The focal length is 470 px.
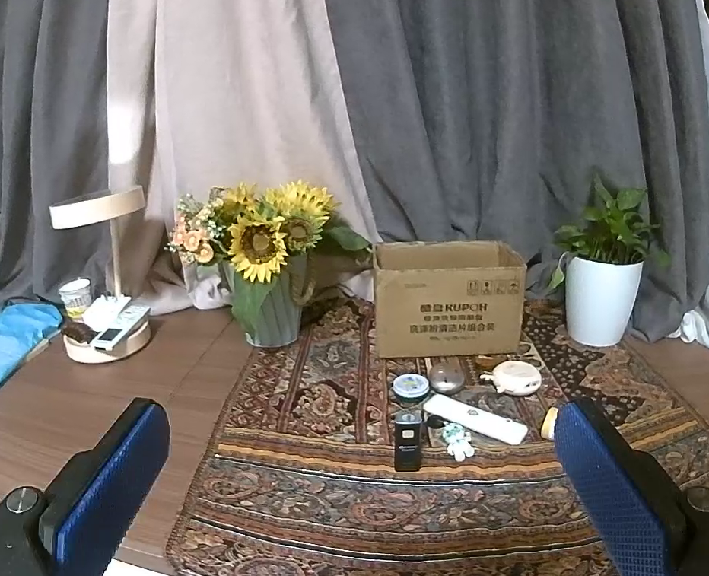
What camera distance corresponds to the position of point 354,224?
87.1cm

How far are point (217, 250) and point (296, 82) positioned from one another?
333 millimetres

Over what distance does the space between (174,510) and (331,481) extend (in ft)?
0.57

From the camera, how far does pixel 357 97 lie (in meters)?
0.79

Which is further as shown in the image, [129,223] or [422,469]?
[129,223]

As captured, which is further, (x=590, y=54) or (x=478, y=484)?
(x=590, y=54)

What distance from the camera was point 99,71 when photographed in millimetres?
778

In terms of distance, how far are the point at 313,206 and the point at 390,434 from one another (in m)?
0.38

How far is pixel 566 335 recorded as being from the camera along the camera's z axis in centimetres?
76.8

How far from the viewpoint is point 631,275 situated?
661mm

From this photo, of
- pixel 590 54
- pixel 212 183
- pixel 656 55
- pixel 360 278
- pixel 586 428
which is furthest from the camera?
pixel 360 278

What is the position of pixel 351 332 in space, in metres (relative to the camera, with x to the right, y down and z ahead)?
(-0.006, 0.078, 0.829)

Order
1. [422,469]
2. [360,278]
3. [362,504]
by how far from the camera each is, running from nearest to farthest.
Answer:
[362,504]
[422,469]
[360,278]

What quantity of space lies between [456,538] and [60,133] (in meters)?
0.99

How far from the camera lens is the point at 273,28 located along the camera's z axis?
72.5 cm

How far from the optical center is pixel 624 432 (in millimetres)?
504

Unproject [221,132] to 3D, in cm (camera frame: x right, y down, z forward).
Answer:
(-24.4, -28.2, 79.9)

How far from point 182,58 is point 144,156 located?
218 mm

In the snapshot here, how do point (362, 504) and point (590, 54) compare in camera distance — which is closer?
point (362, 504)

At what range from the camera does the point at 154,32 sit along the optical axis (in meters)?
0.74

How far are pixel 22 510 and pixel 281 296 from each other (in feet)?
2.26

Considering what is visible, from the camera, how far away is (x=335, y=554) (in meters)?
0.39

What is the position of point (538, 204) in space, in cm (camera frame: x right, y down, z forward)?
(36.8, -16.5, 87.3)
